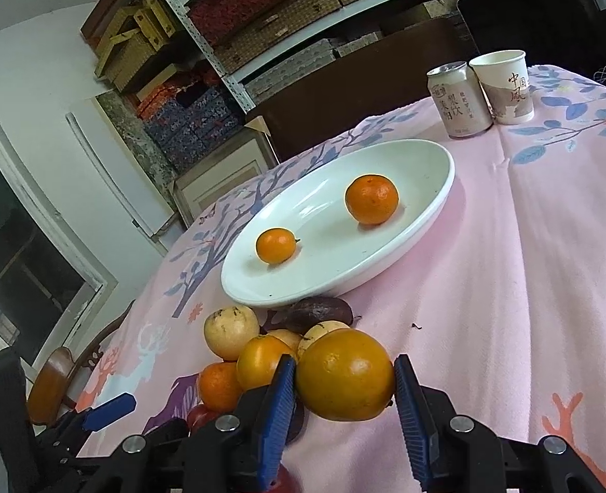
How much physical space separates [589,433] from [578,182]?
18.8 centimetres

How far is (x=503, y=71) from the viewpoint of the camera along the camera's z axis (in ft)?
0.864

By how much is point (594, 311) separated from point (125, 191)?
5.572 feet

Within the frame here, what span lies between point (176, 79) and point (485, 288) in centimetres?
179.4

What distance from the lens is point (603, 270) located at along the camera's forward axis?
0.389 feet

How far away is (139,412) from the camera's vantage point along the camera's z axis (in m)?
0.292

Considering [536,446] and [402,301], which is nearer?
[536,446]

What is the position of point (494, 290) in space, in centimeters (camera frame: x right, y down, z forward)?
(11.5, 2.4, 16.7)

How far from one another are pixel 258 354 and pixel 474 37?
1080 mm

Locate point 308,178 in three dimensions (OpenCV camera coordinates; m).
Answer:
(0.006, -0.091, 0.424)

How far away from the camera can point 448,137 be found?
14.76 inches

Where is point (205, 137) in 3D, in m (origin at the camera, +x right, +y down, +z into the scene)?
(-0.495, -0.549, 1.491)

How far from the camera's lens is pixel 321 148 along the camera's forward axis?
591 mm

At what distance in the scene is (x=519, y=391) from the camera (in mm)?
113

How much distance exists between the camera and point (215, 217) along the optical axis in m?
0.689

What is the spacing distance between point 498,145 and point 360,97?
2.987 ft

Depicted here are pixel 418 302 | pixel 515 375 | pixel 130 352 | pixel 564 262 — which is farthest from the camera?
pixel 130 352

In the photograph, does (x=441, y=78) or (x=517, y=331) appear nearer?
(x=517, y=331)

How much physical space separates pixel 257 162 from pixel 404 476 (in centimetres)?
130.7

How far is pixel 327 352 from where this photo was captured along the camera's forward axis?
109 millimetres

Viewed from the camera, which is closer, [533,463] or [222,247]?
[533,463]

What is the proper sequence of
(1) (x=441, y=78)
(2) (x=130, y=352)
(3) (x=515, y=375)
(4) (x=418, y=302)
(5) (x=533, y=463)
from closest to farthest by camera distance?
(5) (x=533, y=463) < (3) (x=515, y=375) < (4) (x=418, y=302) < (1) (x=441, y=78) < (2) (x=130, y=352)

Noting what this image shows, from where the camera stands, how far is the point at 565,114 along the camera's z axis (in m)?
0.247
